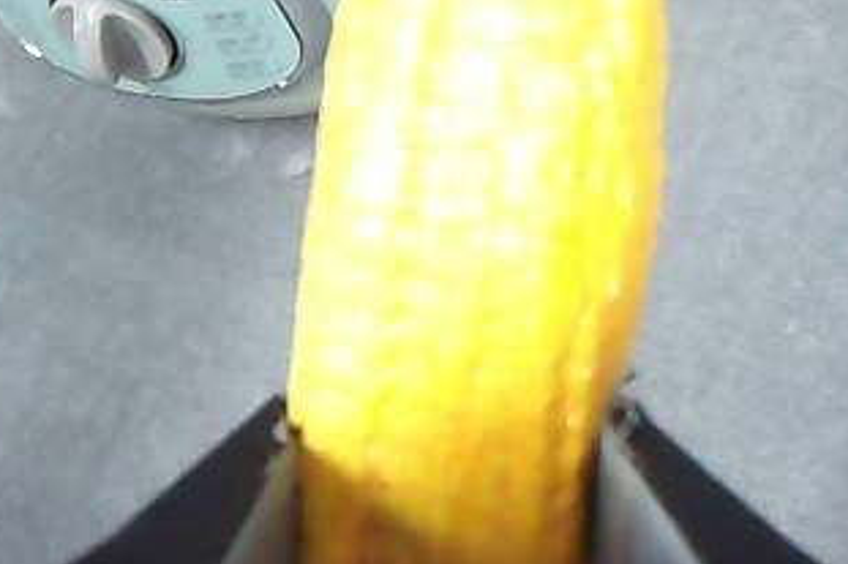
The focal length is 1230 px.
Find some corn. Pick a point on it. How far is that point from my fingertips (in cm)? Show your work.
Where the fingertips would meet: at (459, 426), depth ≈ 13.4 cm
Corn: at (489, 132), depth ≈ 11.2 cm
Forward = object depth - fingertip depth = 11.2 - 13.4 = -2.2 cm
Right of the fingertips ≈ 0.3 cm
Down from the fingertips ≈ -3.1 cm
Straight-line distance = sqrt(forward^2 + right^2 + down^2) = sqrt((-2.2)^2 + 0.3^2 + (-3.1)^2) = 3.8 cm
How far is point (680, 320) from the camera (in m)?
0.401
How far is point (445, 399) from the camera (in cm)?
11.3
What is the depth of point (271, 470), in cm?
10.9
